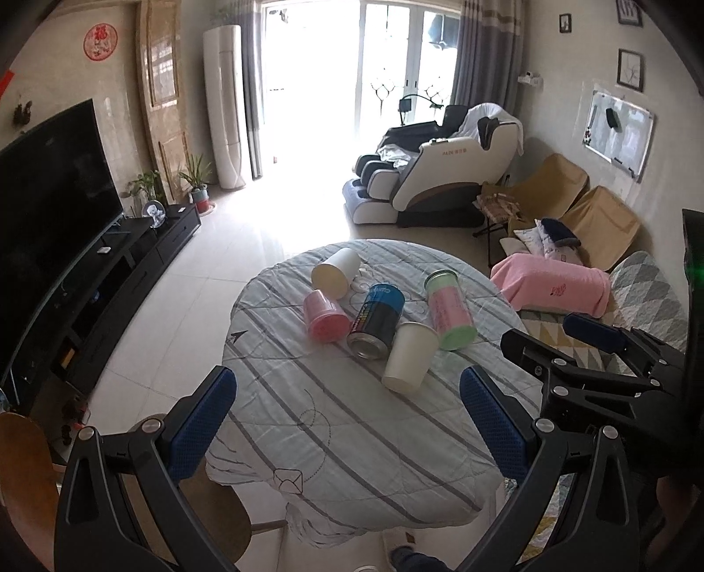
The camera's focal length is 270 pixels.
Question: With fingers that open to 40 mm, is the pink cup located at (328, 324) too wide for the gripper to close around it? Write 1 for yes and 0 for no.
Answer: 1

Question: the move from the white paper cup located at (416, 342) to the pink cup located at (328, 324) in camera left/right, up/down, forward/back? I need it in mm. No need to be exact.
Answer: 124 mm to the left, then 20 mm up, then 42 mm forward

